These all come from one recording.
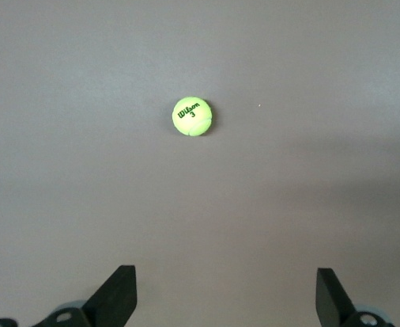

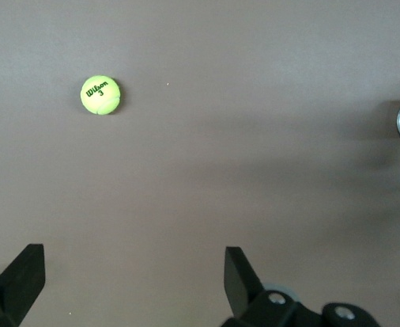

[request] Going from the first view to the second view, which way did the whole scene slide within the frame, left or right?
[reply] Left.
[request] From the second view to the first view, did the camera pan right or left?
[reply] Left.
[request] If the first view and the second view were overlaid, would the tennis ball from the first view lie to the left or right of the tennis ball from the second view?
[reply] Right.
